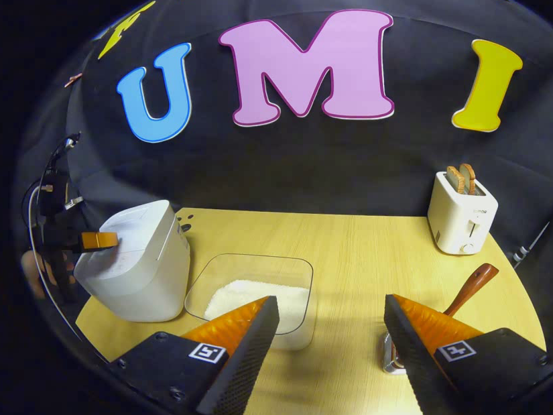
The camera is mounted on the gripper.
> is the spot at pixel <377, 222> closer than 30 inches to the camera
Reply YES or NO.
YES
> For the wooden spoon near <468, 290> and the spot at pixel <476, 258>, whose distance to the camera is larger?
spot at pixel <476, 258>
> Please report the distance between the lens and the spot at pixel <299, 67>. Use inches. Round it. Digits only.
14
